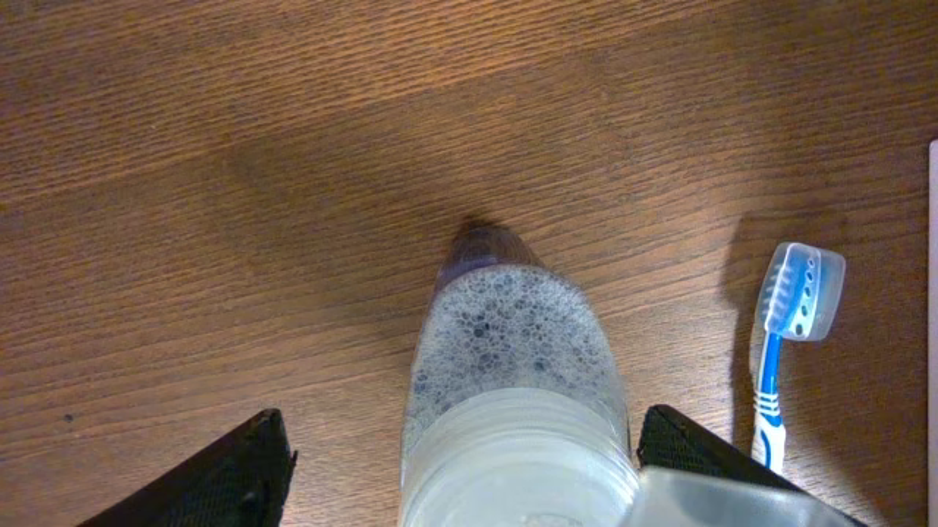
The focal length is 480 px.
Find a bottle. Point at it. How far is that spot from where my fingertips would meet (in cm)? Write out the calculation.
Where the fingertips would meet: pixel (465, 433), depth: about 9.5 cm
Bottle: pixel (516, 461), depth: about 7.7 cm
Forward = object depth - fingertip depth = 7.7 - 9.5 = -1.8 cm
Right of the fingertips: about 0.8 cm
Down from the fingertips: about -0.2 cm
Straight-line distance = sqrt(forward^2 + right^2 + down^2) = sqrt((-1.8)^2 + 0.8^2 + (-0.2)^2) = 2.0 cm
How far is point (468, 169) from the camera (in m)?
0.19
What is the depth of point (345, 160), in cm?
18.7
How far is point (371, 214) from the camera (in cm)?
19.0
